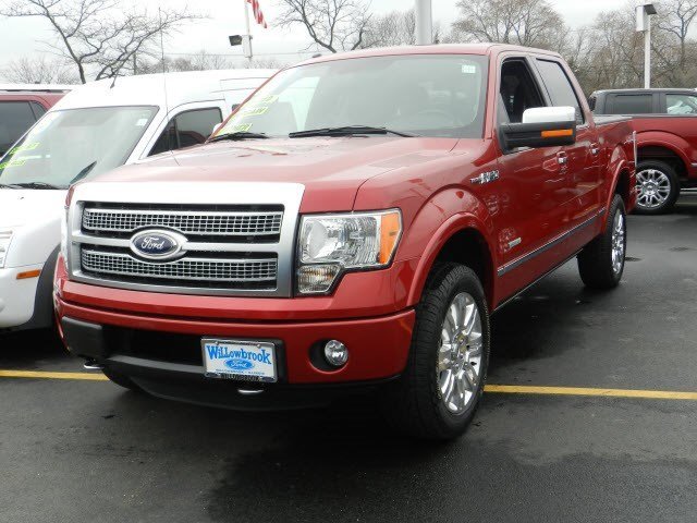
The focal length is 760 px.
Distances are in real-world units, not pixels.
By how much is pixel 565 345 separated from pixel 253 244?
2.80 meters

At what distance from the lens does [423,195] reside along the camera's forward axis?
3172 mm

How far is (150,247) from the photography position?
309 centimetres

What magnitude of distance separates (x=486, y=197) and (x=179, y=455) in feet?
6.27

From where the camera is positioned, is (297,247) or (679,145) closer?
(297,247)

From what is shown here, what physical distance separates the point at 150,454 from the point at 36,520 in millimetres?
647

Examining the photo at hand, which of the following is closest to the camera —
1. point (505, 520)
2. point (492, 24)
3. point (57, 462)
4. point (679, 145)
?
point (505, 520)

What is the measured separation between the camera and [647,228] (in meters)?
9.70

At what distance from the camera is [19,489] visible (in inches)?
129

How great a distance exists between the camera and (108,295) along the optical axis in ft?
10.5

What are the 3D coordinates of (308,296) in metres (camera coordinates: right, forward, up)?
(-0.15, 2.90, -0.13)

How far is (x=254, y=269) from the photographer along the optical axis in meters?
2.94

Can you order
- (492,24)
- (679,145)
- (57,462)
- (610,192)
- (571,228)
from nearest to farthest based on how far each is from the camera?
(57,462) → (571,228) → (610,192) → (679,145) → (492,24)

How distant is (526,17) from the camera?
5291 centimetres

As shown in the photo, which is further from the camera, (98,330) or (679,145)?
(679,145)

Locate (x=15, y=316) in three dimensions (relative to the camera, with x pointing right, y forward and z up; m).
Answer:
(-2.09, 4.78, -0.35)

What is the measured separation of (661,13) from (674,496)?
156ft

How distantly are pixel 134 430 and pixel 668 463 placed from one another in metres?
2.52

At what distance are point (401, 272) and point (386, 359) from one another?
338mm

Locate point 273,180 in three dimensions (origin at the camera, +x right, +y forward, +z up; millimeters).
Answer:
(-296, 3018, 322)

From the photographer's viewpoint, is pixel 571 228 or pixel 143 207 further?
pixel 571 228

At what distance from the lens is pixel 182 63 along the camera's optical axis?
37094mm

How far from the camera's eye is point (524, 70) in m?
4.83
